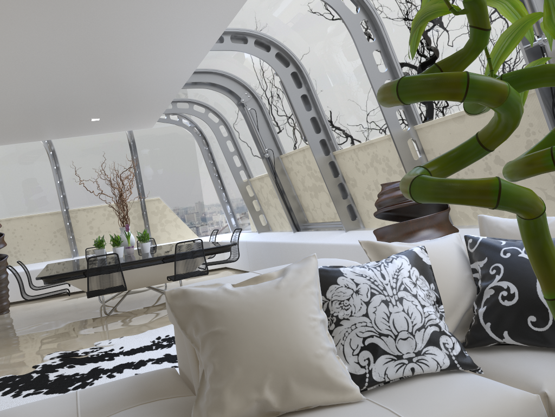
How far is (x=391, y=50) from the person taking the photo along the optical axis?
450cm

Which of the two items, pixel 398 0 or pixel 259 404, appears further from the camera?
pixel 398 0

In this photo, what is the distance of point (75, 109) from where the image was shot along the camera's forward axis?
262 inches

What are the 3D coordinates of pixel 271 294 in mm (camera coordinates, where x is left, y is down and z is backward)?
(20, 304, -1710)

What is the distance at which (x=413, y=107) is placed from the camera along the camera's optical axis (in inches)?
180

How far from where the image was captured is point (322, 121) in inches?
235

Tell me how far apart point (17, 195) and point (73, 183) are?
43.3 inches

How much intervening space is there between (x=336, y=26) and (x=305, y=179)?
2.46m

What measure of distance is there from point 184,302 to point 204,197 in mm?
8807

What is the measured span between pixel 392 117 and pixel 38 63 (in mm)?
3495

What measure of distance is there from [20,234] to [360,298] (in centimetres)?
979

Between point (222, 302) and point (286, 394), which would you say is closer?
point (286, 394)

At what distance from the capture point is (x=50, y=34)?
13.5 ft

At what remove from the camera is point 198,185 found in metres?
10.4

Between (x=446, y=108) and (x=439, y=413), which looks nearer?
(x=439, y=413)

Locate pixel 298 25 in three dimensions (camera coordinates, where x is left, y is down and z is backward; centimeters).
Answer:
(-23, -200, -526)

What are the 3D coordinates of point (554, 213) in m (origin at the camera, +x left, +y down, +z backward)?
(-2.12, 0.04, -3.68)

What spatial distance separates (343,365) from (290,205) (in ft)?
18.8

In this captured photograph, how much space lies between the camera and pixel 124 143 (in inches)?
386

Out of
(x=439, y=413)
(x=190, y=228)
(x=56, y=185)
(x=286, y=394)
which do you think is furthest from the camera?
(x=190, y=228)

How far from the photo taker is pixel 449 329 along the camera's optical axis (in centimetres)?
198

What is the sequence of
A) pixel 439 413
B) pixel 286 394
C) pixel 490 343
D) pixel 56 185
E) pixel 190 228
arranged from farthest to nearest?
pixel 190 228 > pixel 56 185 > pixel 490 343 > pixel 286 394 > pixel 439 413

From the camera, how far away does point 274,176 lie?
7.37m
